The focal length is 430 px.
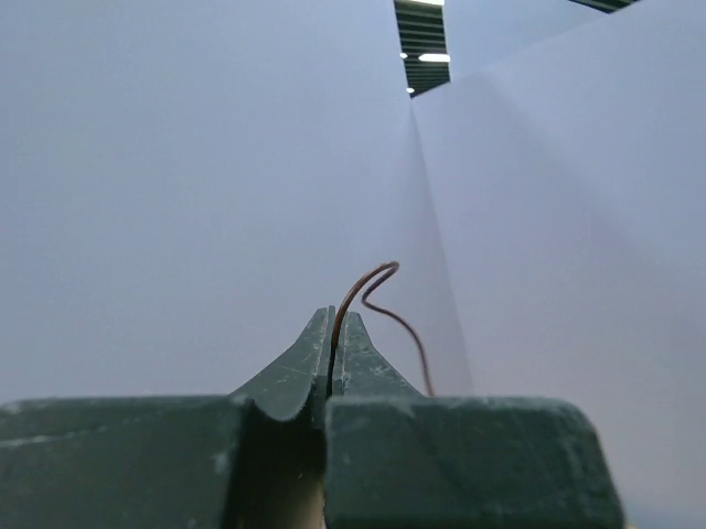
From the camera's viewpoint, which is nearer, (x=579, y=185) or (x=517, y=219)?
(x=579, y=185)

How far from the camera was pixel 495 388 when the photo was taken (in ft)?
3.391

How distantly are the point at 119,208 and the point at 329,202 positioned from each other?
1.126 ft

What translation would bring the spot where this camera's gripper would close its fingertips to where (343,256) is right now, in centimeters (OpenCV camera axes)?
(-1.7, -4.3, 64.5)

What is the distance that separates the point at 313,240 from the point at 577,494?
0.726 meters

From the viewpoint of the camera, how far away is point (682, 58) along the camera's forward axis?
2.064ft

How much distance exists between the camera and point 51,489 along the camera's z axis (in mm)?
30

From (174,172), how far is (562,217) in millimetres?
681

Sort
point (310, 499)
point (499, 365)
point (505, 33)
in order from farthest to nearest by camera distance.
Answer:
1. point (505, 33)
2. point (499, 365)
3. point (310, 499)

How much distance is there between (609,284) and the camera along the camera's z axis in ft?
2.562

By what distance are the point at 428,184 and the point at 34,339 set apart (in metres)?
0.798

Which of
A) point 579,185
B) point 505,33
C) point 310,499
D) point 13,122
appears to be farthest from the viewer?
point 505,33

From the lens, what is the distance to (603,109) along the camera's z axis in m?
0.719

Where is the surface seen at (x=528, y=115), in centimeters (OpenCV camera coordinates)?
(32.9, -29.6, 81.6)

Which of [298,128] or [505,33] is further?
[505,33]

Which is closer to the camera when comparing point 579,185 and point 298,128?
point 298,128

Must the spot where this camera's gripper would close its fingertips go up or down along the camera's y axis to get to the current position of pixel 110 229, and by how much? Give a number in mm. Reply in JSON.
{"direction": "up", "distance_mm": 68}

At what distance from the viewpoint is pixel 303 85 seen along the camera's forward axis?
740mm

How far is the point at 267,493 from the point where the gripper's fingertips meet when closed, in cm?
9.9

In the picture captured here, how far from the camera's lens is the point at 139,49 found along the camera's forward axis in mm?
558

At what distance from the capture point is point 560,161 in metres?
0.792

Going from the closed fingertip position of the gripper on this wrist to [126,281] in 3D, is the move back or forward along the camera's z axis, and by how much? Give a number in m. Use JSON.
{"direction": "forward", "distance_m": 0.402}

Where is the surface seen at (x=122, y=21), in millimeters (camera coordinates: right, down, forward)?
(-300, -320, 549)

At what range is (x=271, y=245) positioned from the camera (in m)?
0.688

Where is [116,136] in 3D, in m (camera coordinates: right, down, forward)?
(-0.304, -0.171, 0.542)

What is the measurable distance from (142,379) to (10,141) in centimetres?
31.6

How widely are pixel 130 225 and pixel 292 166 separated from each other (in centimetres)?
27.4
